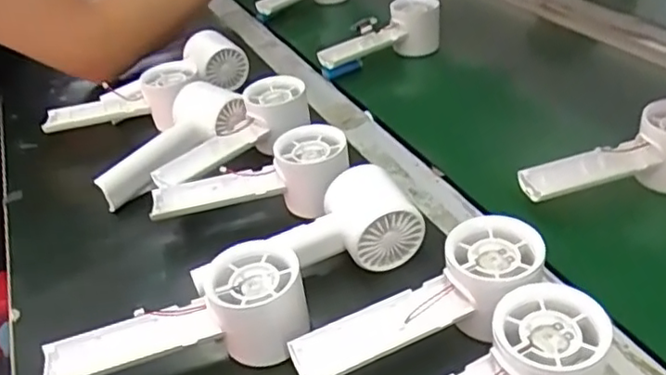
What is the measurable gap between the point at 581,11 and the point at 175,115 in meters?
0.572

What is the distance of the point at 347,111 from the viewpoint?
624 millimetres

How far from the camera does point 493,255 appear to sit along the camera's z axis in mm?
372

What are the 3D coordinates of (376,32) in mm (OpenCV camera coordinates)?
(51, -181, 721)

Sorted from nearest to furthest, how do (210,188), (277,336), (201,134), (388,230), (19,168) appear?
(277,336) → (388,230) → (210,188) → (201,134) → (19,168)

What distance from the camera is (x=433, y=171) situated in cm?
52.7

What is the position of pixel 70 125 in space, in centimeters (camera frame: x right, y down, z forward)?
(-26.5, -6.2, 63.3)

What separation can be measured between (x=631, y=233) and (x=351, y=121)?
0.277 m

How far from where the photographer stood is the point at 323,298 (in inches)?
17.61

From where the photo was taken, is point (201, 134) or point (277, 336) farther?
point (201, 134)

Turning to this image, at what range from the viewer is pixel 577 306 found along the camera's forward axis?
322 millimetres

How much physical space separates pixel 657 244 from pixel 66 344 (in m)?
0.435

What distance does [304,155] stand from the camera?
1.616 ft

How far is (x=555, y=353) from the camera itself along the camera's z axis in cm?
30.5

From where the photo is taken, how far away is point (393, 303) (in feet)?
1.225

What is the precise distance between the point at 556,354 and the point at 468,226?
100 millimetres

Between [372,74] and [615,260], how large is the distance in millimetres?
361

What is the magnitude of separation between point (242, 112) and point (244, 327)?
0.260 metres

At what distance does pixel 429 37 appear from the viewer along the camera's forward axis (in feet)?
2.391

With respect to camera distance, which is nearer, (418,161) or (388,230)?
(388,230)

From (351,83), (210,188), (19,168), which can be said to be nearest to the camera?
(210,188)

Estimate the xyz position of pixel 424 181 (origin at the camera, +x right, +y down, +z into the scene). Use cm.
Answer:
(7.7, -0.5, 51.7)

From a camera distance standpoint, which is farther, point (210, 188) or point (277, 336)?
point (210, 188)
